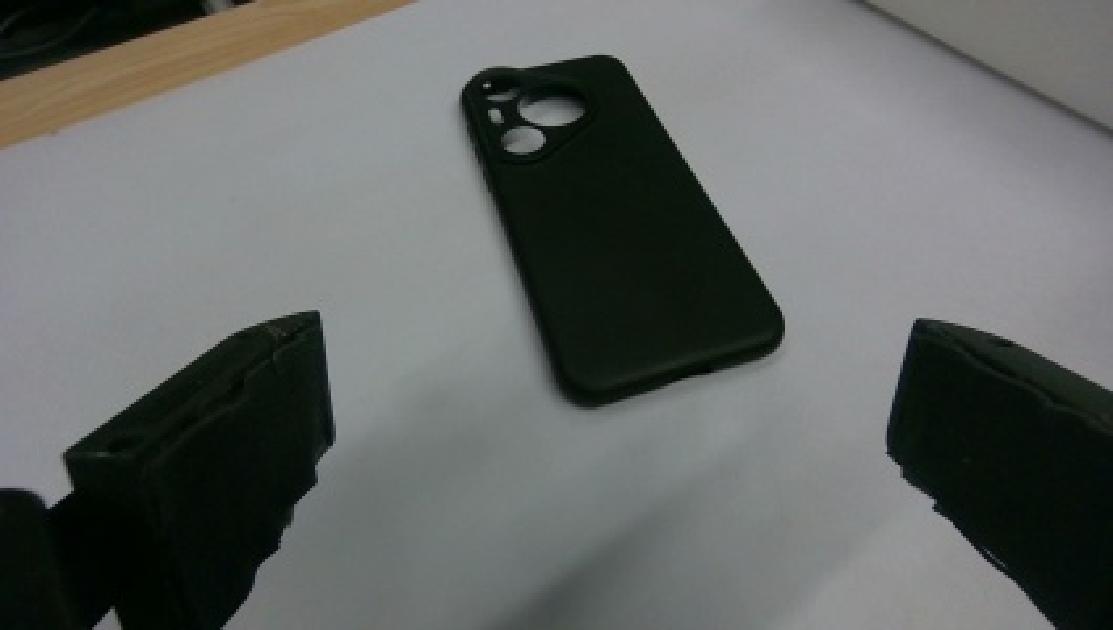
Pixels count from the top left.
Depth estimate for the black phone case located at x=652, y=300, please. Approx. 18.8cm
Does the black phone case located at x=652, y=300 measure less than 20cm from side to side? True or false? True
